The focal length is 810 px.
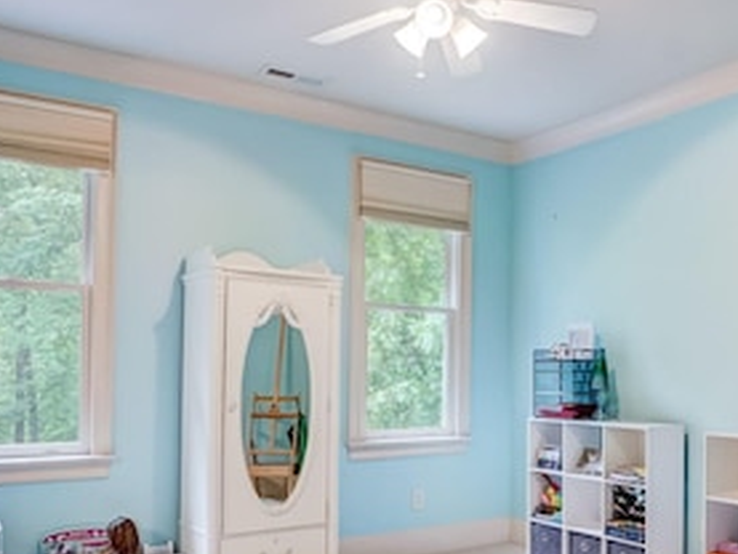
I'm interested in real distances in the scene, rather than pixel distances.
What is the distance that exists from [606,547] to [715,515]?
2.16ft

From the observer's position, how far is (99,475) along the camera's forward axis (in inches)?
160

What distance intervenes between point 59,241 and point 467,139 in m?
2.47

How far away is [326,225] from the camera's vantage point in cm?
478

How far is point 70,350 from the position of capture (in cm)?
413

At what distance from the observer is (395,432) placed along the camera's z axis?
16.2ft

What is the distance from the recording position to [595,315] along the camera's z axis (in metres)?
4.64

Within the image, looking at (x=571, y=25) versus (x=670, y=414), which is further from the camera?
(x=670, y=414)

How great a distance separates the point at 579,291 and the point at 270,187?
1.89 meters

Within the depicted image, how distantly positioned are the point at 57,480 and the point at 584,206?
3182 millimetres

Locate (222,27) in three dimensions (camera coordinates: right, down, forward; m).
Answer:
(-0.62, -1.09, 3.84)

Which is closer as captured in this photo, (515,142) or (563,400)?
(563,400)

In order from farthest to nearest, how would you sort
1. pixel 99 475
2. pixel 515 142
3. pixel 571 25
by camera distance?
pixel 515 142 > pixel 99 475 > pixel 571 25

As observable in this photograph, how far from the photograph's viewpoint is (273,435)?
4.03m

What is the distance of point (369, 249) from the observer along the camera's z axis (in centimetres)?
497

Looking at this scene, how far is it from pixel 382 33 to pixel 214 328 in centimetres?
156

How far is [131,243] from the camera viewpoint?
14.0 feet

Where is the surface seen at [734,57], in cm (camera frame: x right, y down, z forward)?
(174, -104, 372)

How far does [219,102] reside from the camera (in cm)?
453

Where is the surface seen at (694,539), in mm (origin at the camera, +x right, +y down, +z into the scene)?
(1677, 1355, 3879)

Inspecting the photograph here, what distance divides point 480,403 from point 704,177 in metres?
2.04

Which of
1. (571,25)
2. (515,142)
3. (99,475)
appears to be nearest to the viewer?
(571,25)
